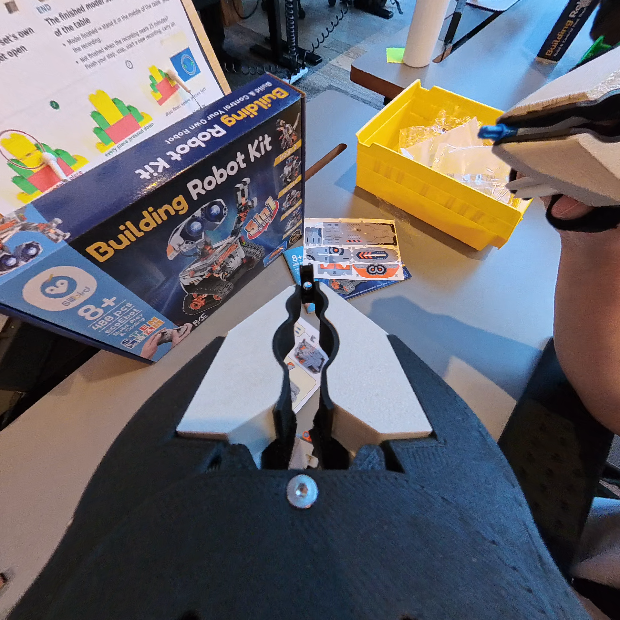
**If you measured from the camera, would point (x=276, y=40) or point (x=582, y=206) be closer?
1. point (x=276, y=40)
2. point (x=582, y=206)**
2. point (x=582, y=206)

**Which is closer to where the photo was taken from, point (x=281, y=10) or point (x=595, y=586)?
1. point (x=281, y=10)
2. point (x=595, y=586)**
2. point (x=595, y=586)

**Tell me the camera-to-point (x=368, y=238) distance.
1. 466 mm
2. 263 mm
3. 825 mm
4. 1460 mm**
1. 466 mm

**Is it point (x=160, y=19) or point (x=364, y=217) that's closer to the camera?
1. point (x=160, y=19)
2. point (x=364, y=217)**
1. point (x=160, y=19)

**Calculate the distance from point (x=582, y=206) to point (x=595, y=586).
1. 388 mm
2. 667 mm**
1. 388 mm

